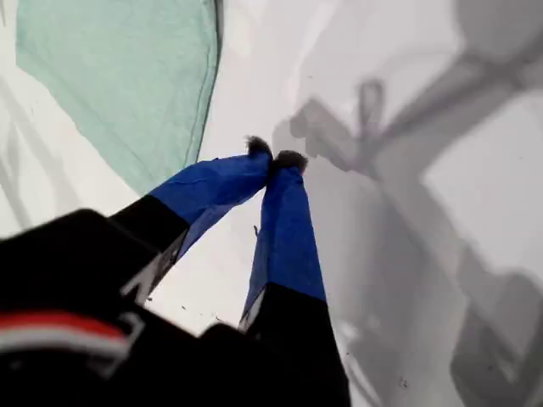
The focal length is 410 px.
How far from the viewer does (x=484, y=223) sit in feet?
0.48

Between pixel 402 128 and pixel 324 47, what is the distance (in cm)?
4.5

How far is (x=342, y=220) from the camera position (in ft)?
0.61

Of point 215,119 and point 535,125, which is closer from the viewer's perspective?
point 535,125

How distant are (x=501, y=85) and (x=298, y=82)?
7.7cm

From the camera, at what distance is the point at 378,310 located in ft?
0.61

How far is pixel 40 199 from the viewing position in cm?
41.5

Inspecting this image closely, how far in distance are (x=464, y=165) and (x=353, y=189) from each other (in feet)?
0.15

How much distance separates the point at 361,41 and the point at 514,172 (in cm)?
7.0

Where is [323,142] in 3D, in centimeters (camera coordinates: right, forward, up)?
(2.3, 17.8, 2.6)

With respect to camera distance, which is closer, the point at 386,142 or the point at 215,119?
the point at 386,142

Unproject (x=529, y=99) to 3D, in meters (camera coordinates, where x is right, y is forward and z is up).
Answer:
(0.078, 0.126, 0.031)

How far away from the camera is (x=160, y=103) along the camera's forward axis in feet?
0.77

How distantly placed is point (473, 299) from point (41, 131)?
357 millimetres

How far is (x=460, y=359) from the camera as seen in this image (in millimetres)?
167

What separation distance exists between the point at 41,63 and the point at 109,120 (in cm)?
9.6

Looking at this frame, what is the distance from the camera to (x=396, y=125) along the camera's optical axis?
0.15m

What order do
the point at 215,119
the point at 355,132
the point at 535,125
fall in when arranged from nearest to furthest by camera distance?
the point at 535,125 < the point at 355,132 < the point at 215,119

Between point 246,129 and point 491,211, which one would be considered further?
point 246,129

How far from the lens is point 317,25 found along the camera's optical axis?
16.4 centimetres

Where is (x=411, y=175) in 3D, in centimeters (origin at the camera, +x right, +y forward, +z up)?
(5.4, 15.8, 1.0)

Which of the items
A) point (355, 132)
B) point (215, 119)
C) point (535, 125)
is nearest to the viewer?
point (535, 125)

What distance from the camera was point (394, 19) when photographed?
0.474 ft
